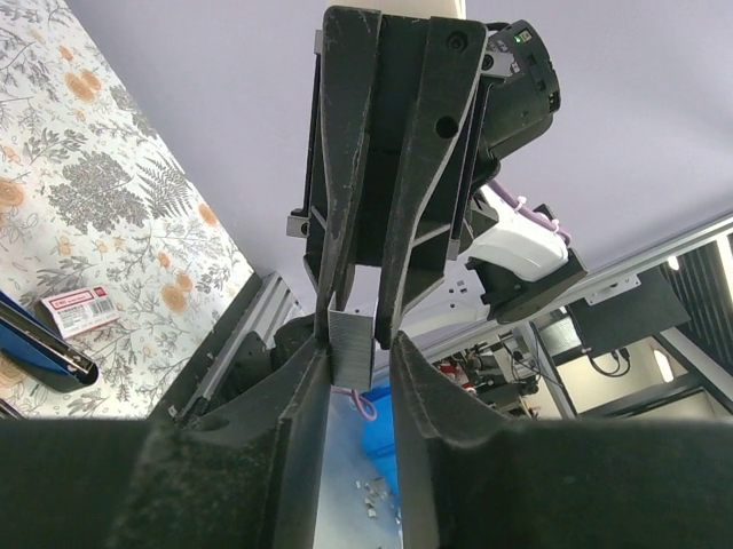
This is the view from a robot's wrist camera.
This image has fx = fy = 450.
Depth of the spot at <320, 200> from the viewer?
18.7cm

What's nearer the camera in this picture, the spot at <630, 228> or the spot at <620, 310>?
The spot at <630, 228>

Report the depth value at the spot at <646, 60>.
69.3cm

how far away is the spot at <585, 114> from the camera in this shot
72.7cm

